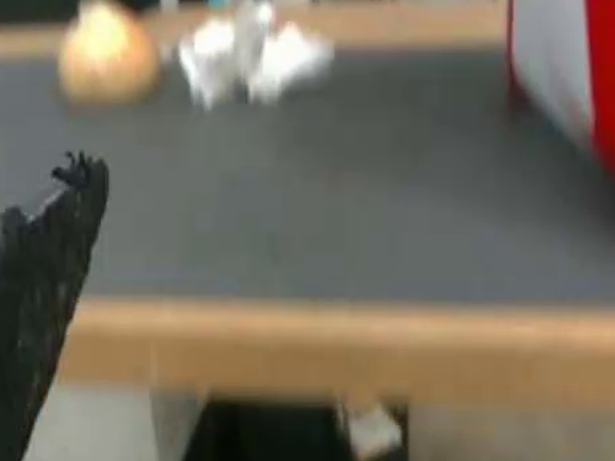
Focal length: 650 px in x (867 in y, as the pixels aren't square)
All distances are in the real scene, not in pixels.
direct distance the point at 288,89–the point at 63,299: 0.411 metres
the point at 303,441 vs the point at 63,299 depth delta: 1.219 metres
how much farther the point at 254,346 is than the point at 63,279: 0.146 metres
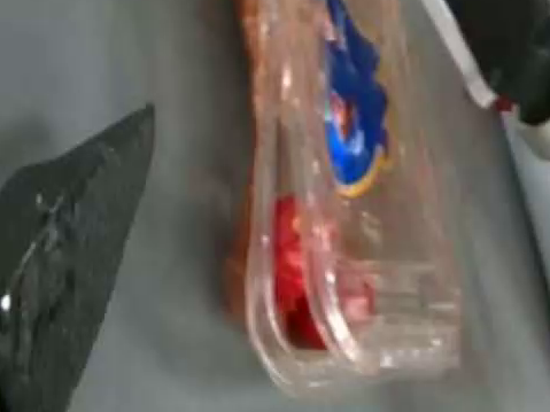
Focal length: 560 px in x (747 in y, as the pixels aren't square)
direct distance the point at 84,310–the point at 500,292: 0.271 metres
the point at 227,184 vs the point at 136,367 depth delta: 0.039 metres
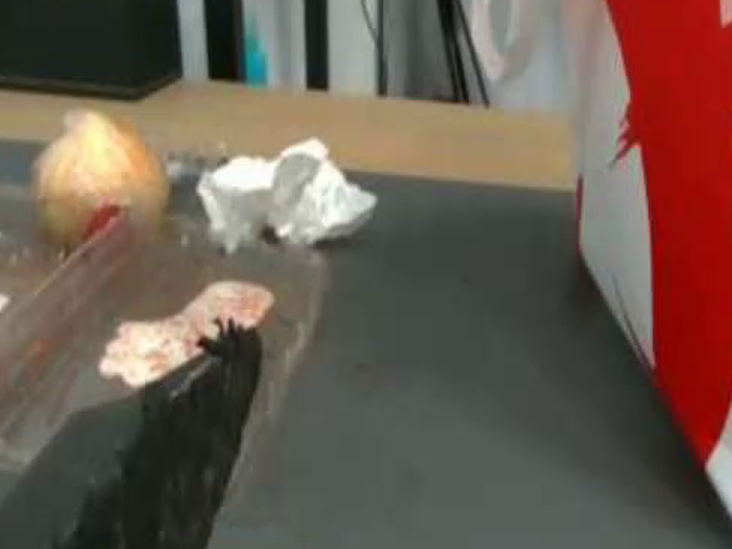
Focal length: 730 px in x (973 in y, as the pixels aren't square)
direct distance the point at 120,546–the point at 154,42: 0.823 metres
the point at 154,42 vs the point at 120,546 depth delta: 0.772 metres
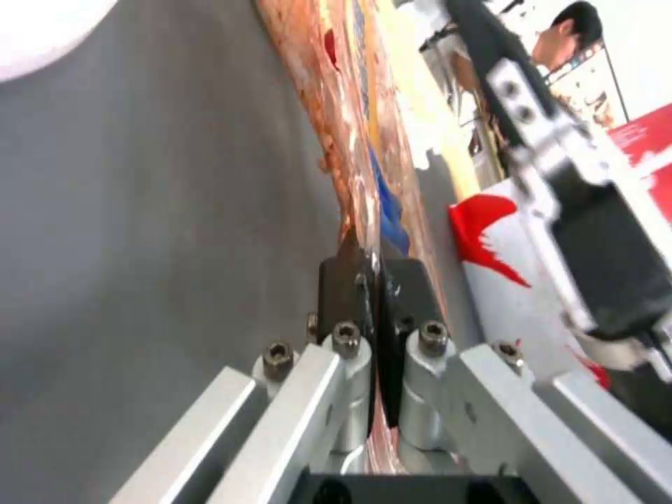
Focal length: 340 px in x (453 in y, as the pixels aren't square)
direct distance the point at 215,341–the point at 143,261: 0.033 metres
